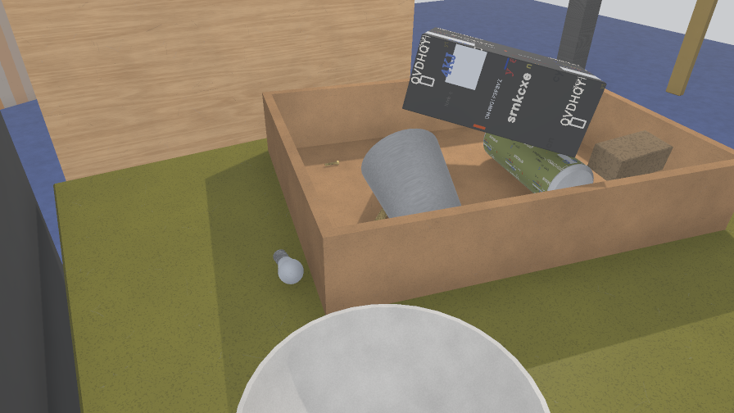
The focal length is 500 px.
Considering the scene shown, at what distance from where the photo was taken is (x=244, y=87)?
95.9 cm

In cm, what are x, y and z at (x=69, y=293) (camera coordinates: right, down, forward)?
(-23.8, 7.0, 39.9)

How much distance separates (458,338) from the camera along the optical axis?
1.030ft

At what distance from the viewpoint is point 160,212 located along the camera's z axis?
19.67 inches

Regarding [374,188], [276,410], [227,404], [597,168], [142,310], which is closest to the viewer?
[276,410]

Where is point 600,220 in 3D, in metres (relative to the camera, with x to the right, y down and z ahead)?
(0.197, 0.012, 0.421)

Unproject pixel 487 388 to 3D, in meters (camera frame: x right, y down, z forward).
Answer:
(0.072, 0.109, 0.298)

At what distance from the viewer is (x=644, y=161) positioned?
0.464 m

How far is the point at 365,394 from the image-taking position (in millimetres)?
316

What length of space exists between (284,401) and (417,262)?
143mm

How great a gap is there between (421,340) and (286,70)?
77.8cm

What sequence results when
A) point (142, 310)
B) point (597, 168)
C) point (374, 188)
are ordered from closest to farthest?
point (142, 310)
point (374, 188)
point (597, 168)

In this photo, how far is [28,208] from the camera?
1.597 feet

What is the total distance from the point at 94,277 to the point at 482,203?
1.060 feet

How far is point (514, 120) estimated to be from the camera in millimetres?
465

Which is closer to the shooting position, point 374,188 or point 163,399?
point 163,399

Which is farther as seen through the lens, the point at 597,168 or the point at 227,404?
the point at 597,168

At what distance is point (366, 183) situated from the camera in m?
0.547

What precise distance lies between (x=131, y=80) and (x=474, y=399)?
2.607ft

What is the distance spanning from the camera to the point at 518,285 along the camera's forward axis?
0.414 meters

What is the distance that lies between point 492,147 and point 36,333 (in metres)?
0.464

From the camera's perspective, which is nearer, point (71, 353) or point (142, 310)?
point (142, 310)

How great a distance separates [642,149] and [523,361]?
0.819ft
